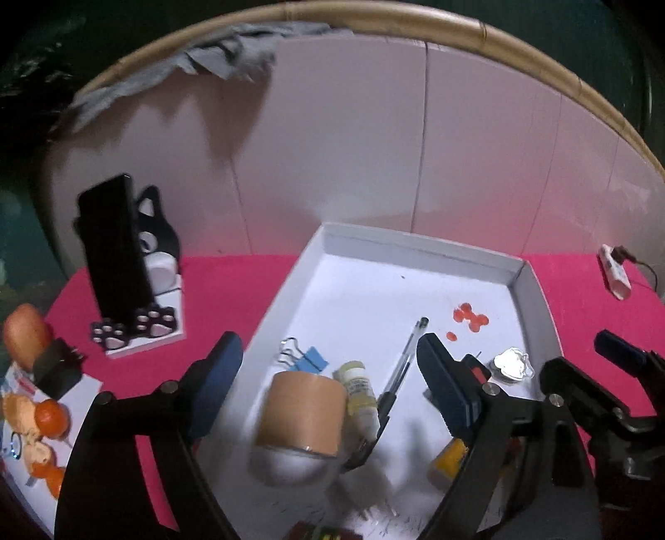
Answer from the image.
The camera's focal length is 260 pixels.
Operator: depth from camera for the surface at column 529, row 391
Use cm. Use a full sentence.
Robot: The camera is separated from the surface at column 529, row 391 by 15.9 centimetres.
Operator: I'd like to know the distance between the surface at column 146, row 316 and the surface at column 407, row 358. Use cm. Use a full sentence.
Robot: The direct distance between the surface at column 146, row 316 and the surface at column 407, row 358 works out to 23.0 centimetres.
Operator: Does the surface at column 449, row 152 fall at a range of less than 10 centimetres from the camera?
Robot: No.
